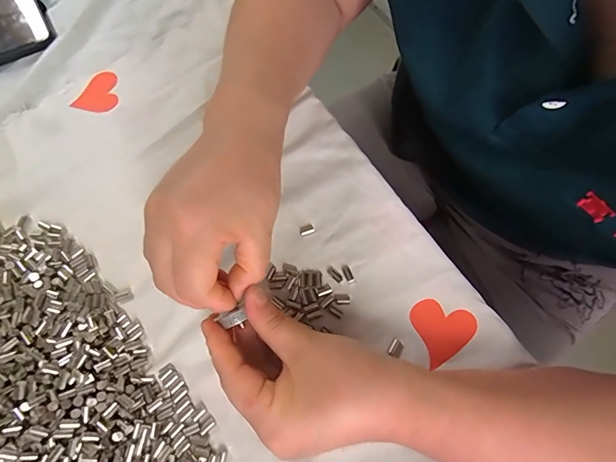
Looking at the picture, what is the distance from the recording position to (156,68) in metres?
0.36

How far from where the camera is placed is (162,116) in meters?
0.34

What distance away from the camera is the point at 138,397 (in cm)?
26.1

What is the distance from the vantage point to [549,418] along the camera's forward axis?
0.666 ft

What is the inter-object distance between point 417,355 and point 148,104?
0.31 meters

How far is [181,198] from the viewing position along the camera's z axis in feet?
0.67

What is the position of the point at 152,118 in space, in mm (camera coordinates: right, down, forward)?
(-137, -99, 339)

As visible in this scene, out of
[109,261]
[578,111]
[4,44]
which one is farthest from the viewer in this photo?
[4,44]

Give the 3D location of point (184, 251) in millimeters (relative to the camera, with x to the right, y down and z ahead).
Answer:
(-62, 10, 194)

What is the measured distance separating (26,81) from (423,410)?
1.376 feet

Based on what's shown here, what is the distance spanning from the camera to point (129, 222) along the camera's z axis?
1.024 feet

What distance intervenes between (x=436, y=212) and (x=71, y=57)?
1.501 feet

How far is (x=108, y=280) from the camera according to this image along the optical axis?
0.969 feet

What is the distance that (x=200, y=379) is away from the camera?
0.883 ft

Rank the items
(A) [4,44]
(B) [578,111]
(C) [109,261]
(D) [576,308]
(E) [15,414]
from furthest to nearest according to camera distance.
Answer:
1. (D) [576,308]
2. (A) [4,44]
3. (C) [109,261]
4. (E) [15,414]
5. (B) [578,111]

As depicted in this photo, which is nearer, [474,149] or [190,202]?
[190,202]

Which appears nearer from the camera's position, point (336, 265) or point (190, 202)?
point (190, 202)

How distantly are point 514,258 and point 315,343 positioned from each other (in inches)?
12.01

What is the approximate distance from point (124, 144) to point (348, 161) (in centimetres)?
19.1

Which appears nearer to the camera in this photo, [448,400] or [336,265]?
[448,400]

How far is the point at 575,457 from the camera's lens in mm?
194

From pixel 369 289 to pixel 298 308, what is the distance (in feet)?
0.18

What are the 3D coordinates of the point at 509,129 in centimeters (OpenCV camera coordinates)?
(12.8, -6.4, 24.6)
